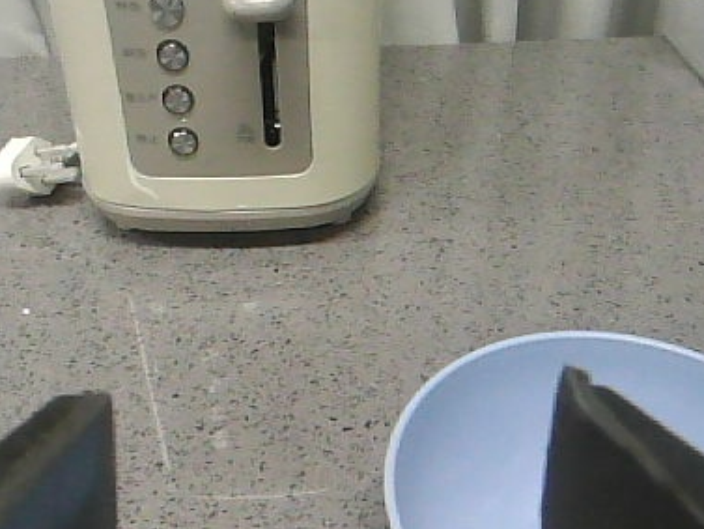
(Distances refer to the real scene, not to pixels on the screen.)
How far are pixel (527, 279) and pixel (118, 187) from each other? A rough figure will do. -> 196 millimetres
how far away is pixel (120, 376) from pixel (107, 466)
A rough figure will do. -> 281 millimetres
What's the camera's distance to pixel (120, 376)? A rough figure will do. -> 377 millimetres
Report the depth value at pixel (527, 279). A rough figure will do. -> 430 millimetres
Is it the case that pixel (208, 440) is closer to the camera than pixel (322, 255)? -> yes
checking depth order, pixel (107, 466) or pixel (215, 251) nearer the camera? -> pixel (107, 466)
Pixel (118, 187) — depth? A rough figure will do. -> 426 millimetres
